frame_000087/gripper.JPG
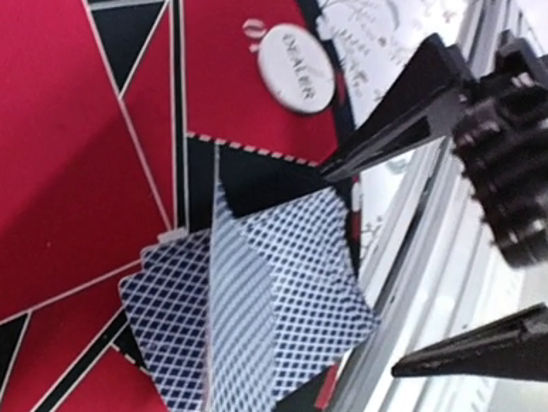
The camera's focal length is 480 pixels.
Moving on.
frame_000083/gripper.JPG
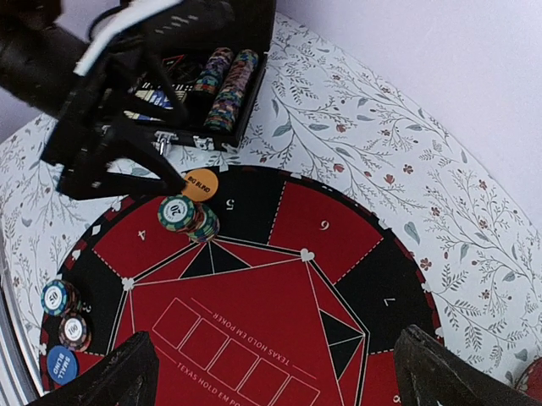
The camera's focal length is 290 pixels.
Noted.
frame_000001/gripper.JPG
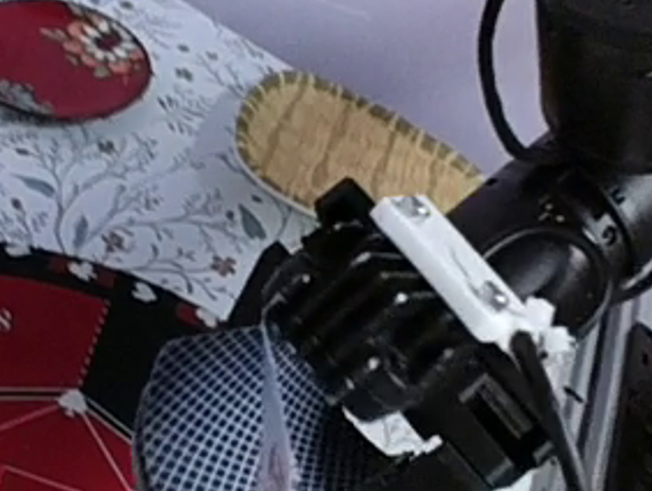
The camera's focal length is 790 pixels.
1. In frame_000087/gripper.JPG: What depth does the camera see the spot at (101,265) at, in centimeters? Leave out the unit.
15.8
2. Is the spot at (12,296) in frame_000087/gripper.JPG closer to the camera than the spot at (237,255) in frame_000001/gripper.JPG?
yes
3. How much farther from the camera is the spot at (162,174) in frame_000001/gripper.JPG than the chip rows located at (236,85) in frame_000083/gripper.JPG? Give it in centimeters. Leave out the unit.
16.8
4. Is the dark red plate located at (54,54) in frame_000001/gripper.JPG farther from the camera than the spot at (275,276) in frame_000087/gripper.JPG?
yes
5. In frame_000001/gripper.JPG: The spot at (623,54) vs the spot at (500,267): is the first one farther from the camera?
no
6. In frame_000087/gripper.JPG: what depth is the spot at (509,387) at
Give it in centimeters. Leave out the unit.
34.1
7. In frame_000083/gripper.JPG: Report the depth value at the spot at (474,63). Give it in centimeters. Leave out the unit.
32.2
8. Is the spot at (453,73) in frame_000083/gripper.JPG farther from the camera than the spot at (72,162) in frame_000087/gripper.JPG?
yes
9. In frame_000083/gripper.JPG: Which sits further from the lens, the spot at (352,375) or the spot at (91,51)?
spot at (352,375)
